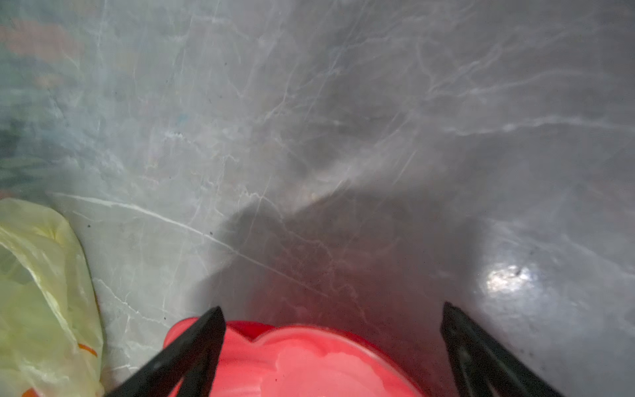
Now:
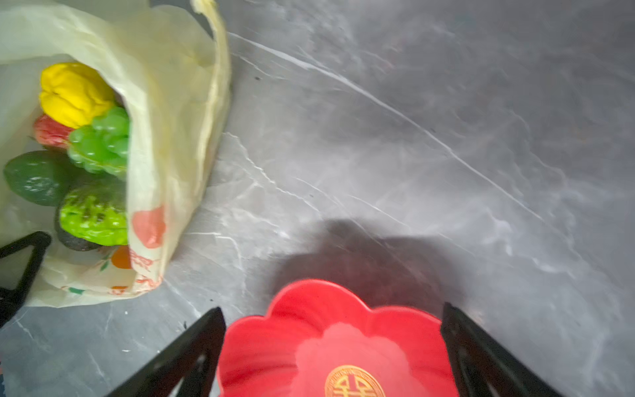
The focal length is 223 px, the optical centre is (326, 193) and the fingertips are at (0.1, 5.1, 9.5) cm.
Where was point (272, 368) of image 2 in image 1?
out of view
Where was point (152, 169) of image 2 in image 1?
out of view
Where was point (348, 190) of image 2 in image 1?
[183, 305]
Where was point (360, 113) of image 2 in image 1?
[159, 234]
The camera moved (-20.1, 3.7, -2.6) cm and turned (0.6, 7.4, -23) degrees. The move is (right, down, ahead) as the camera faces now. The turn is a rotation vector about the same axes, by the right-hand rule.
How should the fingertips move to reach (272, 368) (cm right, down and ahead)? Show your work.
Same point in image 1: out of view, so can't triangulate
Depth by eye: about 22.3 cm
Right of the camera: about -5.5 cm
Down from the camera: about 16.3 cm
From the fingertips = (right, down, depth) - fingertips = (-5.5, 16.3, 22.3) - (0.1, 5.1, 9.5) = (-5.6, 11.2, 12.8) cm
Between the fingers? no
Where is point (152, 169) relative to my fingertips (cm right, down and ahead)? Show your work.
Same point in image 1: out of view, so can't triangulate
Depth by eye: about 16.3 cm
Right of the camera = (x - centre x) * depth / focal length = (152 - 326) * 16.3 / 223 = -12.7 cm
Down from the camera = (y - centre y) * depth / focal length = (169 - 193) * 16.3 / 223 = -1.8 cm
From the fingertips = (right, down, depth) - fingertips = (-12.7, -1.8, 16.3) - (0.1, 5.1, 9.5) = (-12.8, -6.9, 6.8) cm
Between the fingers? no
